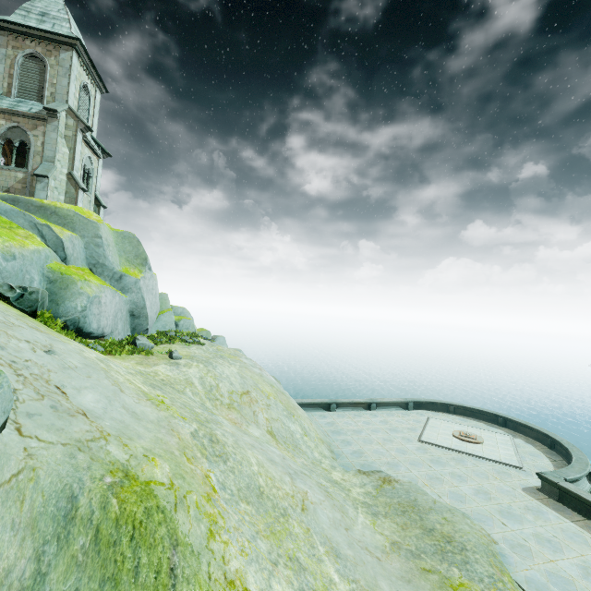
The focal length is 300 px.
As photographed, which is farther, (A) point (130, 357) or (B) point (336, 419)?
(B) point (336, 419)

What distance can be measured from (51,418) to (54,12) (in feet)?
109

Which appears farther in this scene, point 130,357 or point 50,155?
point 50,155

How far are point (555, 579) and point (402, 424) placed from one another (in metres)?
13.1

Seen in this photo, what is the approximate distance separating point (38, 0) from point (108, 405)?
34.1 meters

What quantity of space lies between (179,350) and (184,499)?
1214cm

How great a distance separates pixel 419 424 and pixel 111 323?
22630mm

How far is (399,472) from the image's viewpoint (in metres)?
15.9

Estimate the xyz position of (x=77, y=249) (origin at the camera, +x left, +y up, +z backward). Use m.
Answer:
(11.59, 2.43, -15.68)

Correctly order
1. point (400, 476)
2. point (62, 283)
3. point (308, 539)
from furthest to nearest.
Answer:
point (400, 476), point (62, 283), point (308, 539)

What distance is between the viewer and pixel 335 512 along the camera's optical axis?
34.3 ft

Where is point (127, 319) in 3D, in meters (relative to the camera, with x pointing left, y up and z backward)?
(10.22, -1.49, -18.02)

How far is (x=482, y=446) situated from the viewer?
1969 cm

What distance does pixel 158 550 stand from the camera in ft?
15.4

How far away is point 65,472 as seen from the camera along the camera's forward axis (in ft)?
15.0

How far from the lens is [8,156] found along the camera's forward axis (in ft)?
79.1

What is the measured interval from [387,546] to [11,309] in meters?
13.8

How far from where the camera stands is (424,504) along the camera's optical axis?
41.2ft

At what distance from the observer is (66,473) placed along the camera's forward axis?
15.0 ft

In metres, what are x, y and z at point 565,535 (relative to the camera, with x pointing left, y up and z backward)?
(-10.98, -9.74, -12.02)

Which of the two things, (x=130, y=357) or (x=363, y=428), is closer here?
(x=130, y=357)

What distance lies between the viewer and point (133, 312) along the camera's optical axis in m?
18.2

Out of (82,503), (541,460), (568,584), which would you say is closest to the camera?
(82,503)
